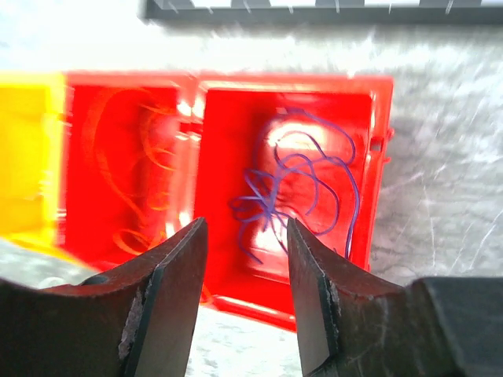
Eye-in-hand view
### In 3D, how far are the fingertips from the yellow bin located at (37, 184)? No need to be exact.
31 centimetres.

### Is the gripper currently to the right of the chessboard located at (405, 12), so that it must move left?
No.

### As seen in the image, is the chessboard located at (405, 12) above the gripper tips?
Yes.

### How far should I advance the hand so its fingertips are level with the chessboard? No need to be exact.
14 centimetres.

